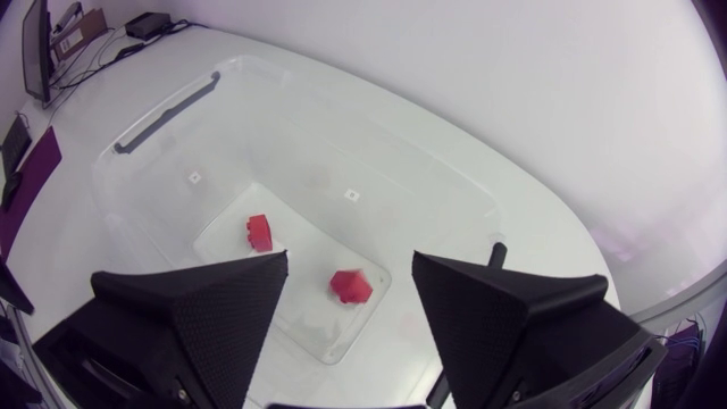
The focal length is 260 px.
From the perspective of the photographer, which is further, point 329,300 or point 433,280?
point 329,300

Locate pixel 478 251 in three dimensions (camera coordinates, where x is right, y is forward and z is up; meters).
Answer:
(0.085, 0.157, -0.041)

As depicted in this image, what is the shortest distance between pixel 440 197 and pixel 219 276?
0.546 ft

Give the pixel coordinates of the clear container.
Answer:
(170, 108)

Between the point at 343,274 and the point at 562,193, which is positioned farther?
the point at 562,193

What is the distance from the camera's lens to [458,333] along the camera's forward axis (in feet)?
0.223

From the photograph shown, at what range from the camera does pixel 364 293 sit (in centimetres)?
25.7

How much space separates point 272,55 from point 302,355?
0.593 m

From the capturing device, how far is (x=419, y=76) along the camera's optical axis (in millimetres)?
463

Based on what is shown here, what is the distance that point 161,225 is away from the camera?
0.923ft

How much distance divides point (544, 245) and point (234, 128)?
22.90 inches

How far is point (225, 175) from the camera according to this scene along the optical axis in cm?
34.0

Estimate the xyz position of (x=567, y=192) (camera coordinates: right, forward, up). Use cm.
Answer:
(49.0, 44.2, -0.2)

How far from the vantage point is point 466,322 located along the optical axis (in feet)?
0.212

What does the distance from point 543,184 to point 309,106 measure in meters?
0.517

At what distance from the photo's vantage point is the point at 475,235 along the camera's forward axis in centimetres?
17.2

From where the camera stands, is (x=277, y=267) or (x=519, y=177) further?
(x=519, y=177)

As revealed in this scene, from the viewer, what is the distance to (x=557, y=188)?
0.453 meters
